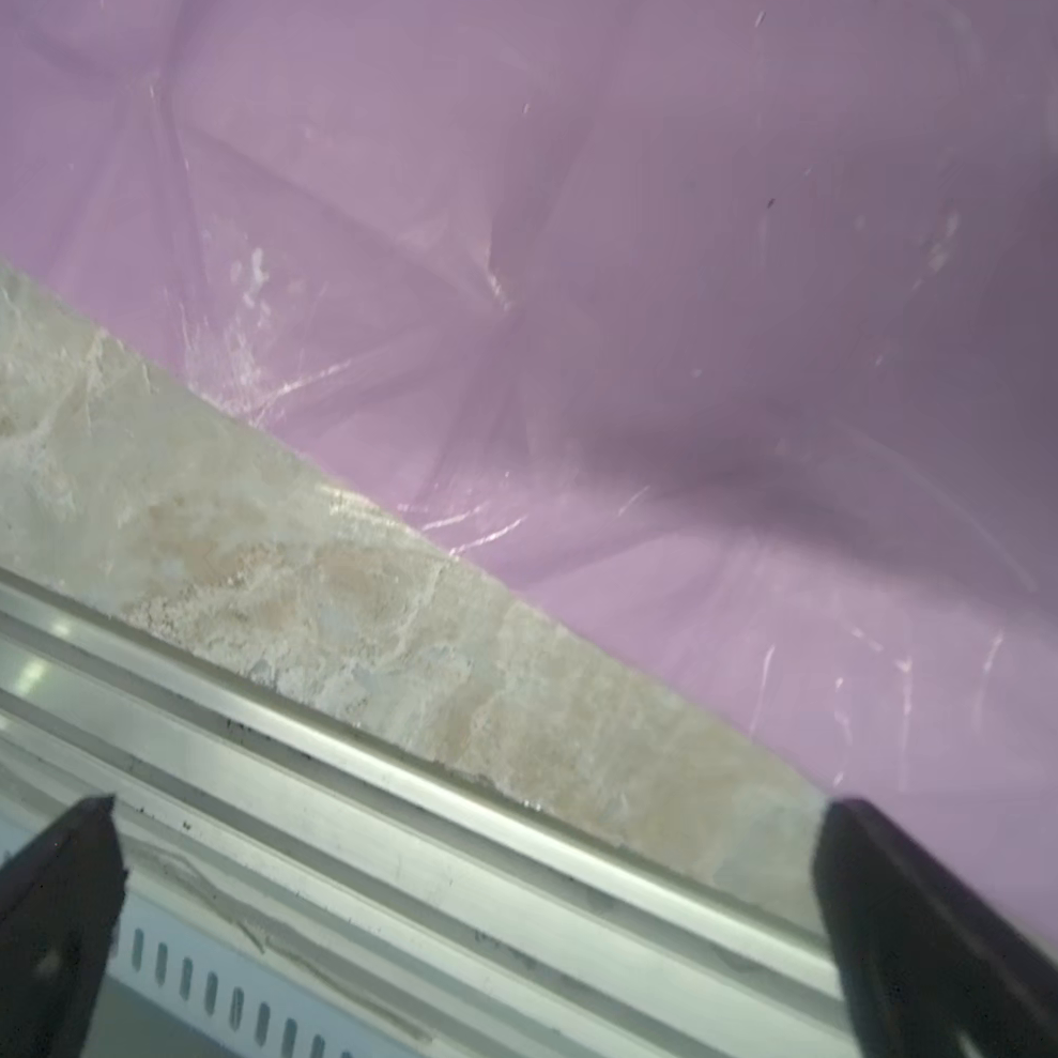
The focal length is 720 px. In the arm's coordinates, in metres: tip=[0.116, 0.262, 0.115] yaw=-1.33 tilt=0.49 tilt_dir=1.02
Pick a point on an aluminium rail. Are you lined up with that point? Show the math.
Aluminium rail: pixel (278, 710)
Spot straight below the gripper: (603, 581)
Error right in the image ≈ -0.104 m
Error up in the image ≈ -0.052 m
Image right, in the arm's axes = (cos(yaw), sin(yaw)) = (cos(-1.33), sin(-1.33)) = (0.238, -0.971)
Image up, in the arm's axes = (-sin(yaw), cos(yaw)) = (0.971, 0.238)
Move = error right × image right + error up × image up = -0.104 × (0.238, -0.971) + (-0.052) × (0.971, 0.238) = (-0.075, 0.089) m
Target = tip + move = (0.116, 0.262) + (-0.075, 0.089) = (0.041, 0.351) m
Length of the move = √((-0.075)² + 0.089²) = 0.116 m
Lined up (within 0.02 m)? 0.116 ≥ 0.02, so no
